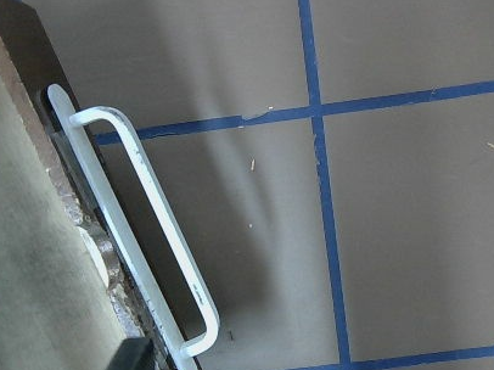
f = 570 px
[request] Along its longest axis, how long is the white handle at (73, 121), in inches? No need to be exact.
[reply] The estimate for the length of the white handle at (73, 121) is 6 in.
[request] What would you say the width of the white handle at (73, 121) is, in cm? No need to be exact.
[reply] A gripper closing on the white handle at (73, 121) needs an opening of about 4 cm.
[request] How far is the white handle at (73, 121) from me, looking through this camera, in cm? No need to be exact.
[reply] The camera sees the white handle at (73, 121) at a depth of 33 cm.
